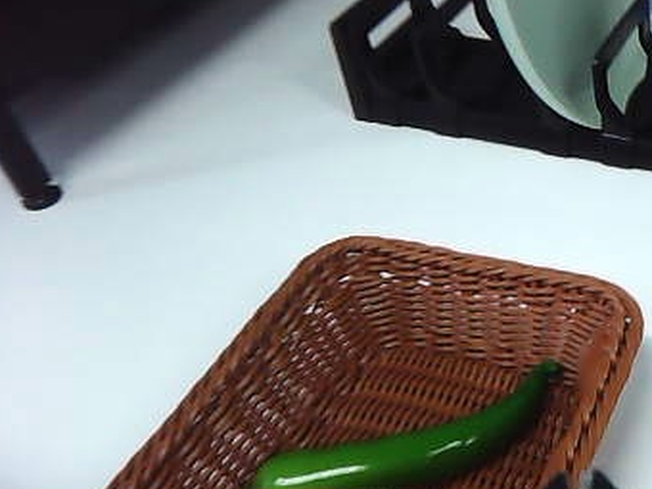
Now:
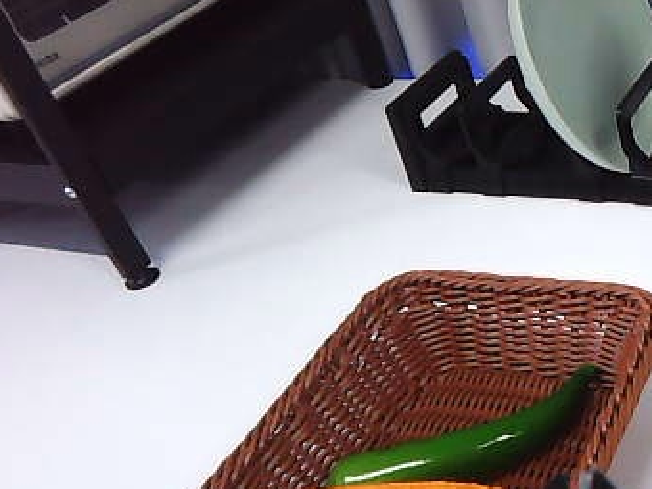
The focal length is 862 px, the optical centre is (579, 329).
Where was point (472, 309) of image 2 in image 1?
[424, 285]
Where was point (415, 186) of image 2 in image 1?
[358, 115]
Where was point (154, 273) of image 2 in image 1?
[55, 192]
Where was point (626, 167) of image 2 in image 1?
[597, 123]
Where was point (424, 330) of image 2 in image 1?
[368, 303]
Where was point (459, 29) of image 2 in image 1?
out of view
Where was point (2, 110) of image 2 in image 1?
out of view
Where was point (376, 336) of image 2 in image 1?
[314, 308]
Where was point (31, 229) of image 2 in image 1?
out of view
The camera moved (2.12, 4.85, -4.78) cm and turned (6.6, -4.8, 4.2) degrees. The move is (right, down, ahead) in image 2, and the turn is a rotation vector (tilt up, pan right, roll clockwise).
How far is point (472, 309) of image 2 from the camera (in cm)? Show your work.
Match in image 1: (424, 285)
Lens distortion: small
Without the rotation = (424, 285) rotated by (-6.6, 4.8, -4.2) degrees = (498, 393)
Disparity in y = 393 - 309 = 84 px
Pixels from centre = 393 - 329 = 64 px
Depth = (focal length * move down - pixels from centre * move ahead) / disparity = (862 * 4.85 - 64 * (-4.78)) / 84 = (4180.7 - (-305.92)) / 84 = 4486.62 / 84 = 53.4 cm
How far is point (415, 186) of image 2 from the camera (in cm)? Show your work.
Match in image 1: (358, 115)
Lens distortion: small
Without the rotation = (358, 115) rotated by (-6.6, 4.8, -4.2) degrees = (426, 234)
Disparity in y = 234 - 186 = 48 px
Pixels from centre = 234 - 329 = -95 px
Depth = (focal length * move down - pixels from centre * move ahead) / disparity = (862 * 4.85 - (-95) * (-4.78)) / 48 = (4180.7 - 454.1) / 48 = 3726.6 / 48 = 77.6 cm
